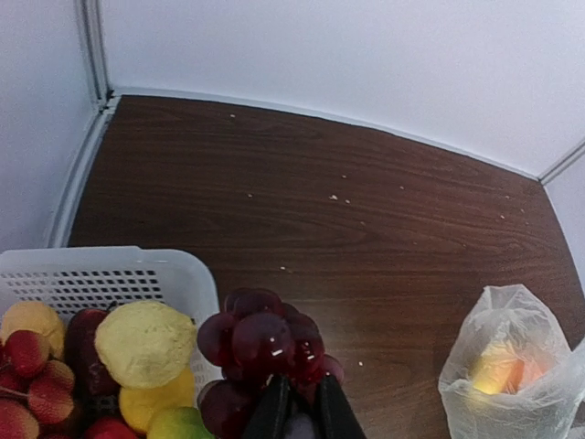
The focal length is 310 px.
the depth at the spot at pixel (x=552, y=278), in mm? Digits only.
549
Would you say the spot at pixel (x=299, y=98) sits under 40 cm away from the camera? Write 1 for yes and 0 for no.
0
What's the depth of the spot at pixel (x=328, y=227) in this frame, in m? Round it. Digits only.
0.43
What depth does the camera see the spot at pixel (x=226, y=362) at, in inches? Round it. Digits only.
4
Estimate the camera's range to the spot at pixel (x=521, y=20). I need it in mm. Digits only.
359
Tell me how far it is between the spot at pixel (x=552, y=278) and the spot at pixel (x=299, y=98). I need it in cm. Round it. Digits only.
69
